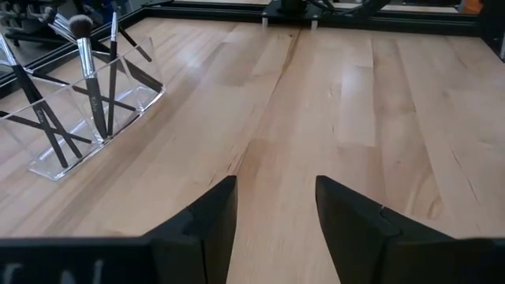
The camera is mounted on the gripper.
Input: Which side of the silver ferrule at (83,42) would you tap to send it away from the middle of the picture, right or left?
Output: right
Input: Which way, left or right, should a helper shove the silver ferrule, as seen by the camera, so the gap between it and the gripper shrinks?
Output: right
